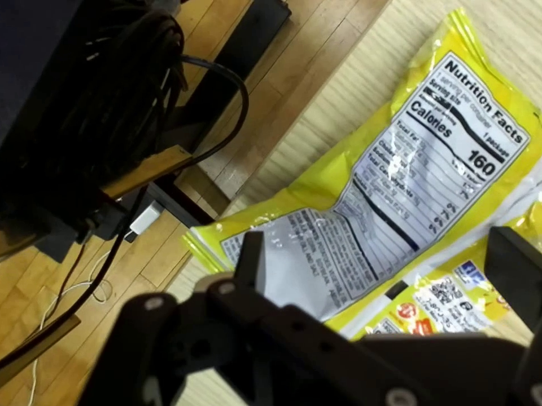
Operator: What's the distance to the yellow bag at x=402, y=208 from the camera position?
[A] 0.166 meters
[B] 0.235 meters
Robot: A
Operator: Let me check the distance from the surface at x=359, y=146 to the yellow bag at x=402, y=208.
[A] 0.121 meters
[B] 0.061 meters
[C] 0.031 meters
Robot: C
Operator: Tell me the distance from the viewpoint to the surface at x=78, y=229.
[A] 0.406 meters
[B] 0.215 meters
[C] 0.770 meters
[D] 1.457 meters
Robot: B
Operator: Quick one: the surface at x=281, y=141 nearer the lens than the surface at x=39, y=287?
[A] No
[B] Yes
Robot: B
Operator: What's the depth of the surface at x=136, y=178 in this frame?
[A] 0.633 meters
[B] 0.294 meters
Robot: B
Operator: For this image, determine the depth of the surface at x=378, y=196.
[A] 0.274 meters
[B] 0.169 meters
Robot: B
Operator: From this vantage point, how far off is the surface at x=359, y=146?
[A] 0.171 meters
[B] 0.266 meters
[C] 0.071 meters
[D] 0.110 meters
Robot: A
